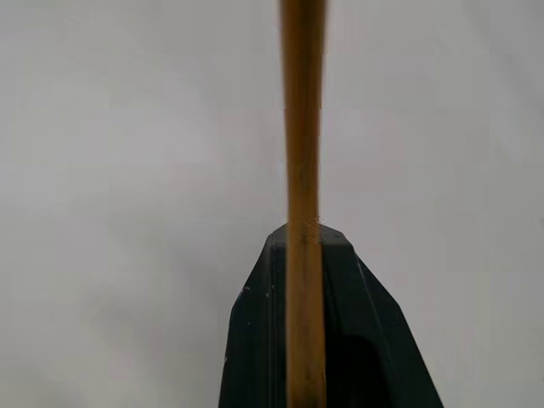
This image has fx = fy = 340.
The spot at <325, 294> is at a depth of 6.6 cm.
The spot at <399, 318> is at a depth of 6.3 cm.
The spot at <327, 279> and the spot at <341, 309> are 0.7 cm apart.
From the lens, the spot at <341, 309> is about 6.2 cm away.
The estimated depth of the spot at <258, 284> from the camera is 6.8 cm.
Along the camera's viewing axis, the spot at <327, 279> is 6.7 cm out.
